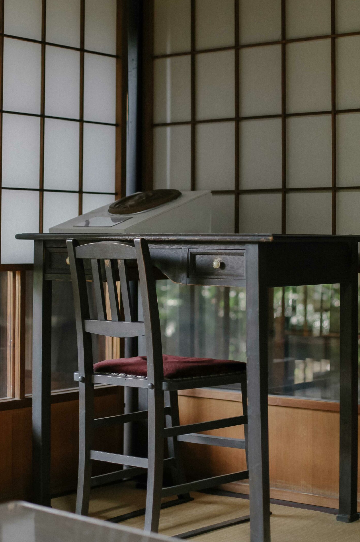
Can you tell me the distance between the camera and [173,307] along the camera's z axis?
331 centimetres

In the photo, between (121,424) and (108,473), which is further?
(121,424)

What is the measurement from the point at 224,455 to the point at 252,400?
0.90 meters

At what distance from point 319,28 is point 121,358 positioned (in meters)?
1.54

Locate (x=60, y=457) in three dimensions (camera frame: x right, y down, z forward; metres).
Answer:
(-0.49, 0.76, 3.05)

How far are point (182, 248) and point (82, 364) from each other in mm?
528

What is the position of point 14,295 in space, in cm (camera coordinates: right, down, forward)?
(-65, 10, 295)

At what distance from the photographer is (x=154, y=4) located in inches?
133

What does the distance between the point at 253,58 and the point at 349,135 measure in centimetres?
54

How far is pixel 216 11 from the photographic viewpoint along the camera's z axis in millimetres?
3239

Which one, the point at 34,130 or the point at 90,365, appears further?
the point at 34,130

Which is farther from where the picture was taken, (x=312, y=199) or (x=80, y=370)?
(x=312, y=199)

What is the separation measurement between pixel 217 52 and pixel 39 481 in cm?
191

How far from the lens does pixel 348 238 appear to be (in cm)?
264

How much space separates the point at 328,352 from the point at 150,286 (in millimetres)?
983

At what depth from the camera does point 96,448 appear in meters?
3.19

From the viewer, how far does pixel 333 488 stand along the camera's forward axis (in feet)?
9.43

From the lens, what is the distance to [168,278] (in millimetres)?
2803

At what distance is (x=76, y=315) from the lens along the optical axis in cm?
254

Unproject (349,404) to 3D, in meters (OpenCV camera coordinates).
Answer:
(0.61, 0.48, 2.71)

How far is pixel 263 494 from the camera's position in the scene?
228 centimetres
